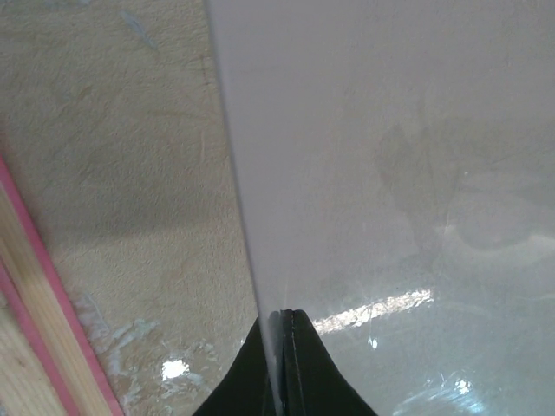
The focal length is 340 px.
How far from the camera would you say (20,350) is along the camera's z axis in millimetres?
117

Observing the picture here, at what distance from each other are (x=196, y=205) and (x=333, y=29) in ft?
0.28

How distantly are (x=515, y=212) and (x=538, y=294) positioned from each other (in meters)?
0.05

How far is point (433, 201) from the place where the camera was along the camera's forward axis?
15.4cm

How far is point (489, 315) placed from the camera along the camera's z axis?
0.18 meters

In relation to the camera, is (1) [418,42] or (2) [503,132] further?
(2) [503,132]

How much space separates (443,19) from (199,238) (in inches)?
5.25

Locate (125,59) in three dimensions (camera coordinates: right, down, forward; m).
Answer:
(-0.050, -0.049, 0.110)

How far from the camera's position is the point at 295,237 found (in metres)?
0.14

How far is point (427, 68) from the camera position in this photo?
5.55 inches

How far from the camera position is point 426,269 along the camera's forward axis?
0.16m

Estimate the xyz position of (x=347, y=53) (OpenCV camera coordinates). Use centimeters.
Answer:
(2.6, -6.0, 13.0)

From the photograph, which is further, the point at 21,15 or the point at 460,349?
the point at 460,349

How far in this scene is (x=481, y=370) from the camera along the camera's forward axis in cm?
18.4

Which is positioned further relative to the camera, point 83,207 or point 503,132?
point 503,132

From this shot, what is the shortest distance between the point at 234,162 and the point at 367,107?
58mm

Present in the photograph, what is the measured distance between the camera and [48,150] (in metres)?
0.11

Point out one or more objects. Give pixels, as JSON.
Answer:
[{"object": "thin clear pane", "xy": [390, 217]}]
